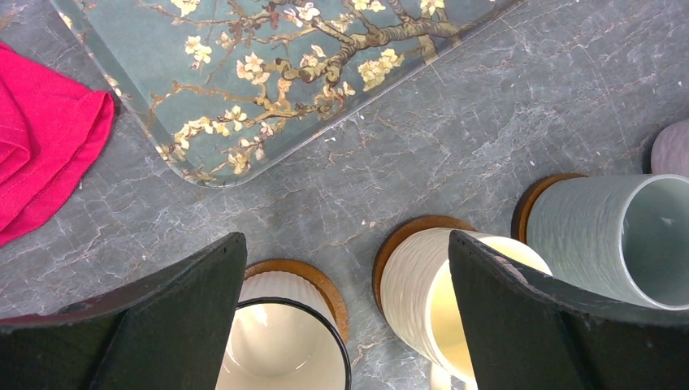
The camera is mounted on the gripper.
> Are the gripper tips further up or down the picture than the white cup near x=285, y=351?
up
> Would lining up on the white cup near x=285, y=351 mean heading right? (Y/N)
N
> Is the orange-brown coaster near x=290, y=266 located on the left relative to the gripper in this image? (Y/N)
Y
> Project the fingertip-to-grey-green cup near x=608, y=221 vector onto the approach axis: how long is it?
53 millimetres
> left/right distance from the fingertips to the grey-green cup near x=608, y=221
right 175 millimetres
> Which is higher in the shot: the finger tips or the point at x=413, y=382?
the finger tips
